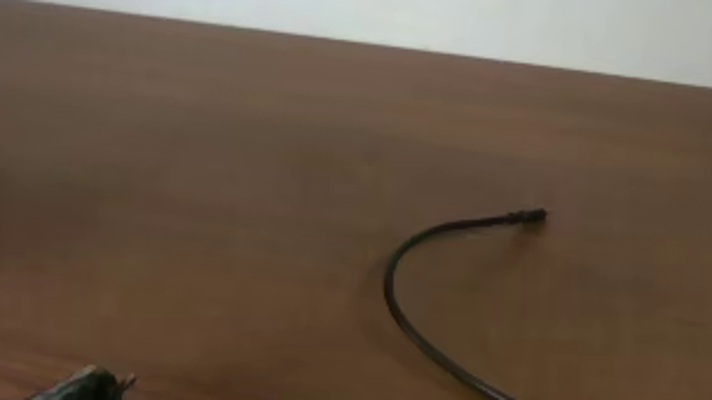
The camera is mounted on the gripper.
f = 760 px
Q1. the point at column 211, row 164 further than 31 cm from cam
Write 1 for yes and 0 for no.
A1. 1

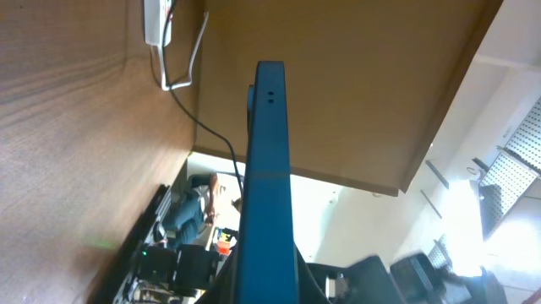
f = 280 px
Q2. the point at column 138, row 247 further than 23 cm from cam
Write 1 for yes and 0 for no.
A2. 1

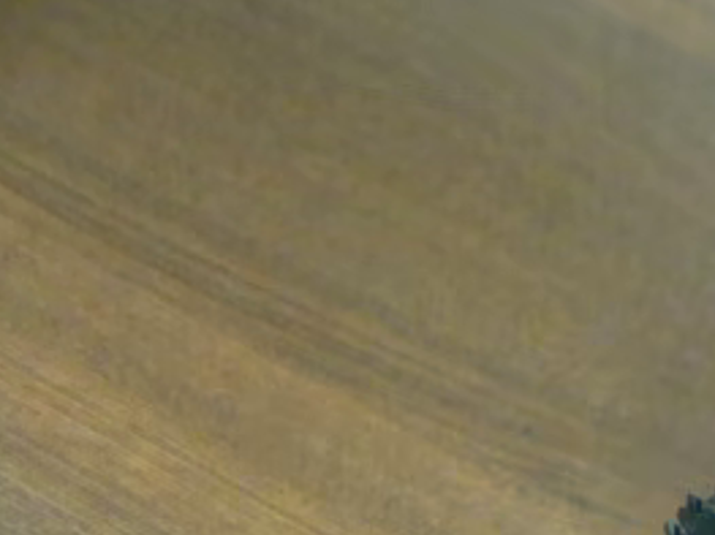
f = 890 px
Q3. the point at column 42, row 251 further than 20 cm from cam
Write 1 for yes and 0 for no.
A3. 1

